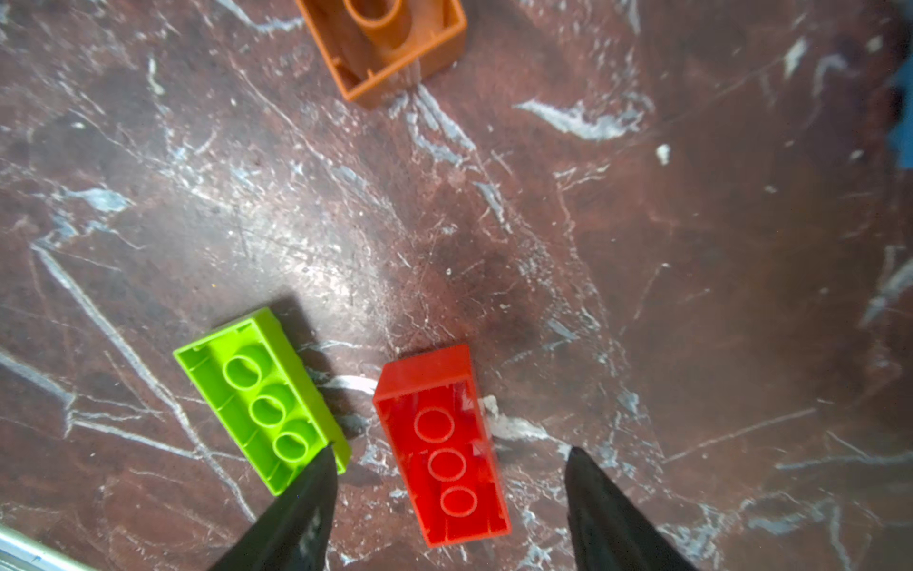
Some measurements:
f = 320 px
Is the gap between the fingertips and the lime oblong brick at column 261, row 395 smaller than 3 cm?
No
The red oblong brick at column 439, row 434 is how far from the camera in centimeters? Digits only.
10.8
